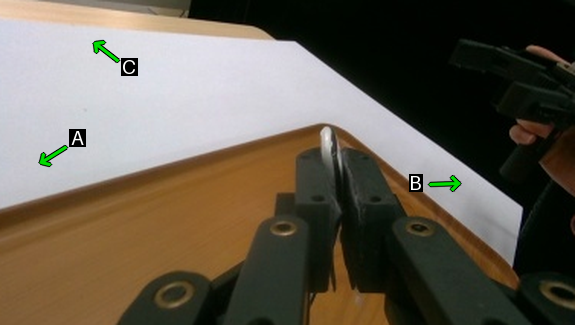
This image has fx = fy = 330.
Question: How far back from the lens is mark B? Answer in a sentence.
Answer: Relative to the camera, mark B sits at a depth of 465 millimeters.

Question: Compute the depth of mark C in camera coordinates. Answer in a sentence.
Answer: The camera's distance to mark C comes out to 342 millimeters.

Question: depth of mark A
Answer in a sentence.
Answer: Mark A lies at roughly 212 millimeters from the camera.

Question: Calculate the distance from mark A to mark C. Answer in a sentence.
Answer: From mark A to mark C it is 184 millimeters.

